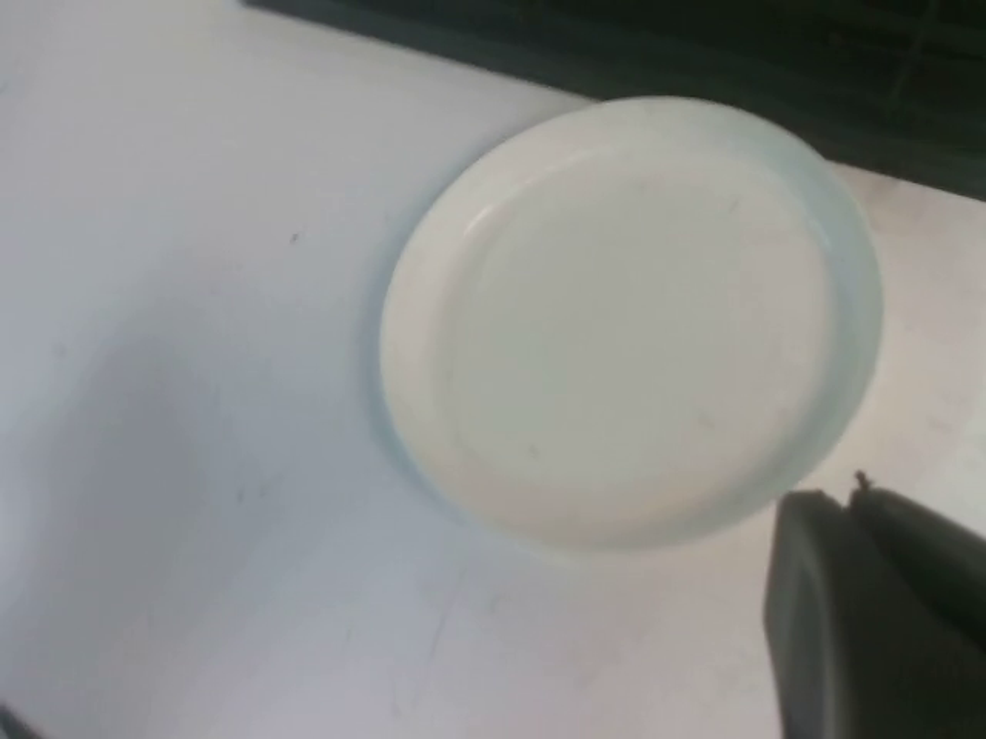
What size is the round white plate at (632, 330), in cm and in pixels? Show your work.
Physical size ≈ 19.2 cm
Edge pixels: (388, 401), (871, 248)
Apparent size = √((871 - 388)² + (401 - 248)²) = 507 px
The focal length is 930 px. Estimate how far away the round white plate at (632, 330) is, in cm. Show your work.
Depth = focal length × physical size / apparent size = 930 × 19.2 / 507 = 35.2 cm
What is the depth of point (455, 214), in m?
0.407
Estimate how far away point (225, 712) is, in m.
0.362
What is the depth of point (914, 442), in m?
0.315
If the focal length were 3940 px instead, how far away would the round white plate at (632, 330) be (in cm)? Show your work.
Depth = focal length × physical size / apparent size = 3940 × 19.2 / 507 = 149.2 cm
